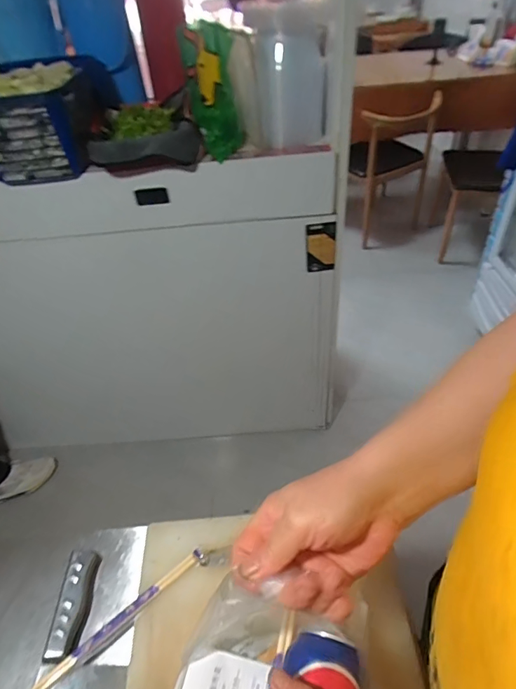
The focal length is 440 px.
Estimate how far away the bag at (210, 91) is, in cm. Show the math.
Edge pixels: (200, 19), (225, 160)
True size ≈ 29.1 cm
Size in pixels = √((225 - 200)² + (160 - 19)²) = 143 px
Depth = focal length × true size / size in pixels = 440 × 29.1 / 143 = 89.5 cm
